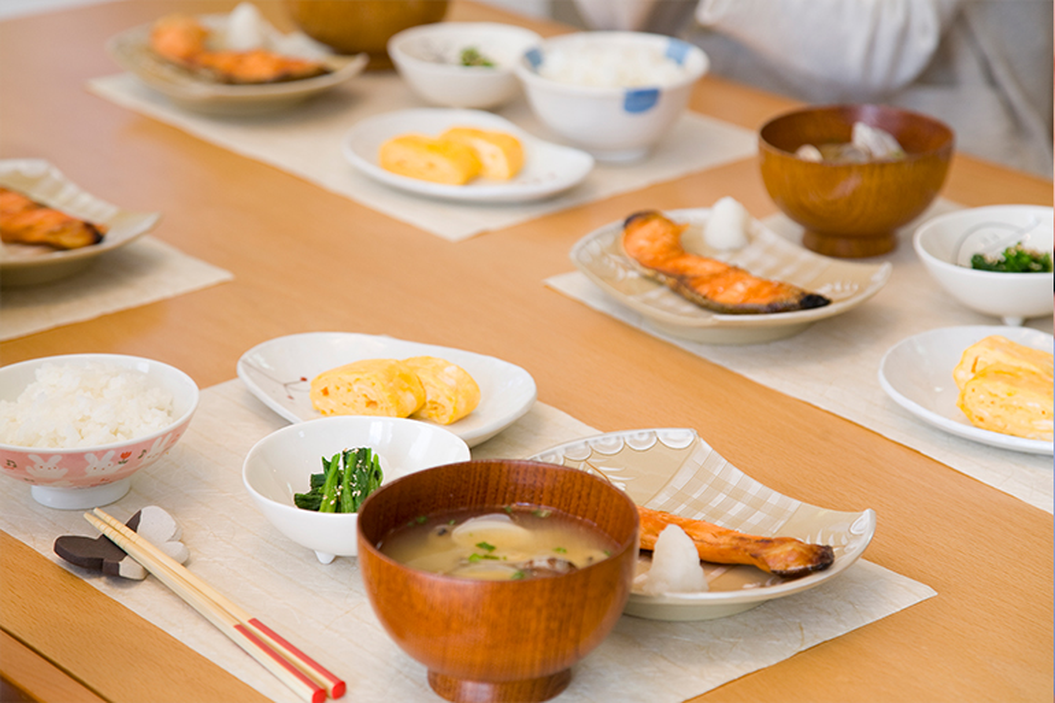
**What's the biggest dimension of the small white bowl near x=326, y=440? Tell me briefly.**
Roughly 9.6 cm at its longest.

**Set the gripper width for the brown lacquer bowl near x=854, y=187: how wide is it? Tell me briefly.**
Somewhere near 11.3 cm.

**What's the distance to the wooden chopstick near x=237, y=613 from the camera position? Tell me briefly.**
Maybe 73.1 cm.

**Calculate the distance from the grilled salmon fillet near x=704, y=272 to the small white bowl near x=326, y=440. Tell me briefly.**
My estimate is 28.9 cm.

